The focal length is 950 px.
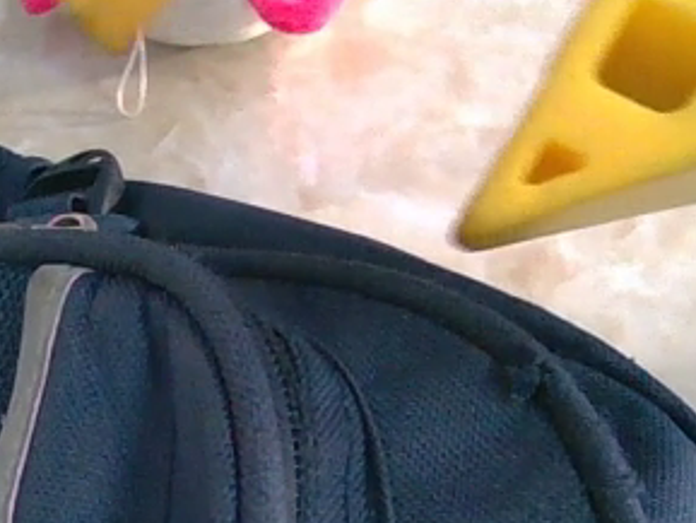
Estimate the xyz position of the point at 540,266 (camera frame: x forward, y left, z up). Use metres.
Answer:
(0.348, -0.068, -0.002)

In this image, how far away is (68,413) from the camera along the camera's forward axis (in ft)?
0.384

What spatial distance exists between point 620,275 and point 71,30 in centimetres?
26.1

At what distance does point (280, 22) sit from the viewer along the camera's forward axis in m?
0.372

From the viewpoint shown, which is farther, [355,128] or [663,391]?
[355,128]

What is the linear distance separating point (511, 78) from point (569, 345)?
28.9cm

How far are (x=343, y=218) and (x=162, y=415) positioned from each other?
0.251 m

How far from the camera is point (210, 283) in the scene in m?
0.117

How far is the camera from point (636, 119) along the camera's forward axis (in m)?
0.108

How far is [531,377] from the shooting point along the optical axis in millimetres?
126

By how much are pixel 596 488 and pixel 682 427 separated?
0.028 meters

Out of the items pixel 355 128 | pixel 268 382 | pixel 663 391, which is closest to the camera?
pixel 268 382

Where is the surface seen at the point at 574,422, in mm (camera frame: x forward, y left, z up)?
(122, -28, -21)

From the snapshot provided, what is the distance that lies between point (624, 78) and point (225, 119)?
0.293m

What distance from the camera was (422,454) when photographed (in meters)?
0.121

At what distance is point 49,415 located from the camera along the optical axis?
0.117 metres

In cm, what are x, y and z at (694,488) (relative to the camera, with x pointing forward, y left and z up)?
(13.0, -4.6, -3.1)

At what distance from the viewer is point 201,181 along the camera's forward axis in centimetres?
37.2

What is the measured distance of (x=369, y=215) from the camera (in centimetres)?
36.2

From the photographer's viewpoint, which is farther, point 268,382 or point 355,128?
point 355,128

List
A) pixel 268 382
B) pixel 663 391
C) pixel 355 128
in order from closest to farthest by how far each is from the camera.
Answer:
1. pixel 268 382
2. pixel 663 391
3. pixel 355 128
